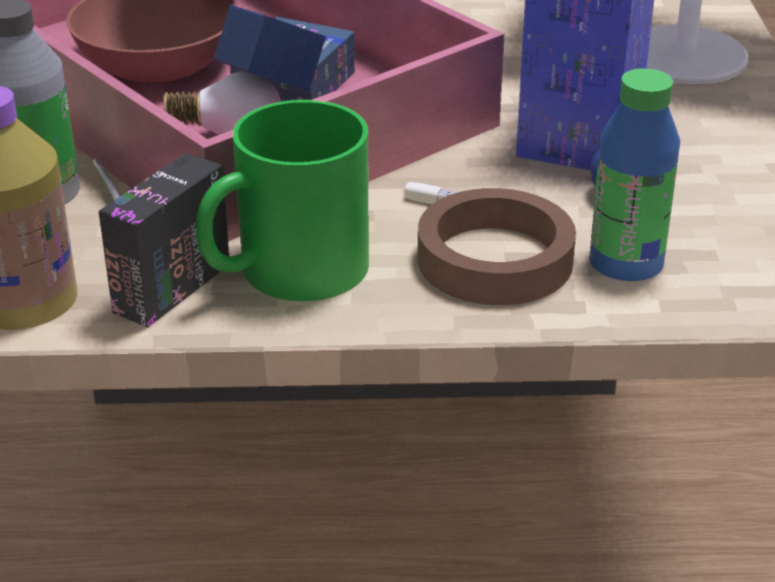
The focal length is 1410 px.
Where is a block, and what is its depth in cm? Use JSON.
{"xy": [269, 48], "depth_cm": 97.7}
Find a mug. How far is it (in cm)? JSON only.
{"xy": [295, 202], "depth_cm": 83.6}
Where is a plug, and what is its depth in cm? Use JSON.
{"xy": [424, 193], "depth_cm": 96.5}
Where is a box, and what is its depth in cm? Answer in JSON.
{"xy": [160, 240], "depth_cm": 83.6}
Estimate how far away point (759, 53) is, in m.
1.165
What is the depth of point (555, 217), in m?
0.912
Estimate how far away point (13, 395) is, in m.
2.004
